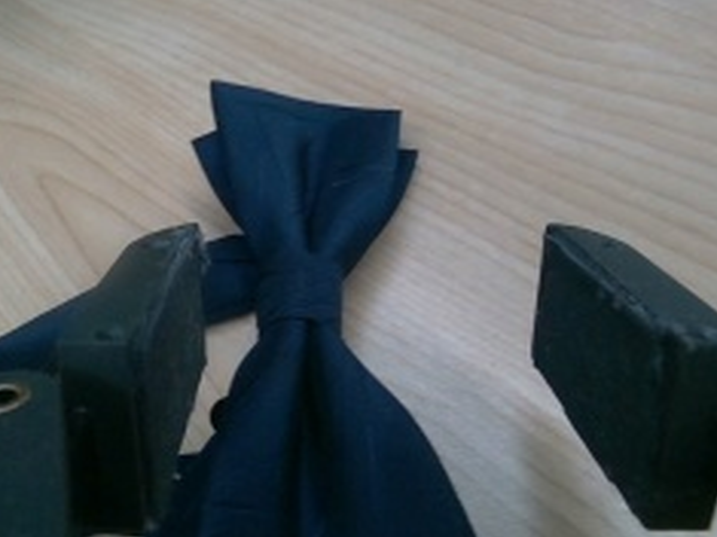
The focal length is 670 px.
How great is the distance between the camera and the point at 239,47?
20.4 cm

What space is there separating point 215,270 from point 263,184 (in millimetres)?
20

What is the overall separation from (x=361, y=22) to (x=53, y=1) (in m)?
0.125

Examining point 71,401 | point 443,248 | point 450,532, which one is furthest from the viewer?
point 443,248

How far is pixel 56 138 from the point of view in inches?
7.48

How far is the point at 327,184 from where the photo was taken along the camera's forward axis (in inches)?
5.73

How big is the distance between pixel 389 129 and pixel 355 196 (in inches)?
0.91

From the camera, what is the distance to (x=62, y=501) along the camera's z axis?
2.09 inches

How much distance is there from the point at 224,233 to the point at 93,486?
9.4 cm

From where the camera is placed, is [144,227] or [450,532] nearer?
[450,532]

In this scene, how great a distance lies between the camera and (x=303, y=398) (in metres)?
0.112

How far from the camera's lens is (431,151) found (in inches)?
6.52

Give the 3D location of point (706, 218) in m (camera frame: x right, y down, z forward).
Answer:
(0.073, -0.011, 0.143)

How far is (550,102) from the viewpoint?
169 mm

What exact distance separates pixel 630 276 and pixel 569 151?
0.269 feet

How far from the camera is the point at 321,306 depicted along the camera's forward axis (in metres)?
0.110

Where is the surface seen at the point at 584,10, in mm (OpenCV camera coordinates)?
(64, -73, 189)

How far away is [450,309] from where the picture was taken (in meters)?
0.139

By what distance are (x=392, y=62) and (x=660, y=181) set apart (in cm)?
7.9

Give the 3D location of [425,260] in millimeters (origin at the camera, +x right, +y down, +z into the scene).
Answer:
(14, -2, 147)

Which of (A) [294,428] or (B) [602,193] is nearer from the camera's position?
(A) [294,428]

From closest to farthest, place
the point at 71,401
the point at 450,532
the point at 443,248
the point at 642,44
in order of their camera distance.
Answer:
1. the point at 71,401
2. the point at 450,532
3. the point at 443,248
4. the point at 642,44

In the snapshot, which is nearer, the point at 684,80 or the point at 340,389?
the point at 340,389
